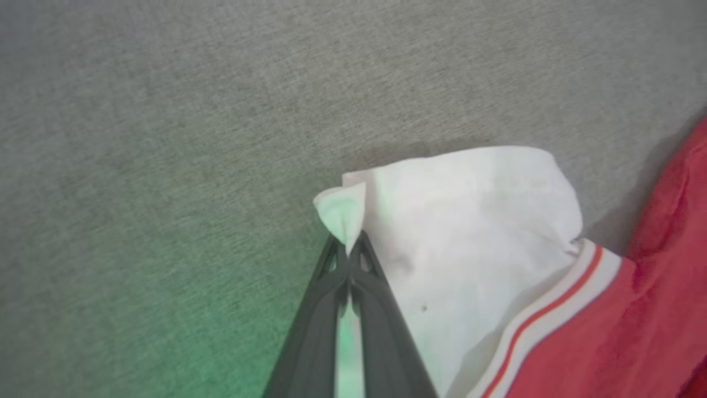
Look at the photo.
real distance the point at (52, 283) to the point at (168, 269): 41 millimetres.
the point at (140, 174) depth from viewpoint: 96 millimetres.
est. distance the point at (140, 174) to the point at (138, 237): 23 millimetres.
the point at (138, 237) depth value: 94 millimetres.
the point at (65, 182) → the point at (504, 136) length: 173 millimetres.
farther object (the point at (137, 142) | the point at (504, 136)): The point at (504, 136).
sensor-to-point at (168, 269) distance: 96 millimetres.
